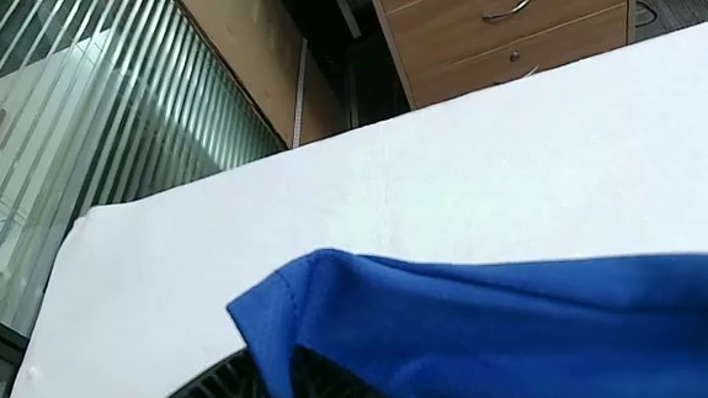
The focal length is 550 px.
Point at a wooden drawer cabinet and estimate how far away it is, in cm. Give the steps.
Position in the image: (511, 24)
Edge pixels: (390, 40), (632, 40)
Size in pixels = 632 - 390 = 242 px
True size ≈ 50.8 cm
Depth = focal length × true size / size in pixels = 550 × 50.8 / 242 = 115.5 cm
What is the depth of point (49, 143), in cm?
78.2
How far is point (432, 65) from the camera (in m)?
1.314
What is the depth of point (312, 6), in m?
1.848
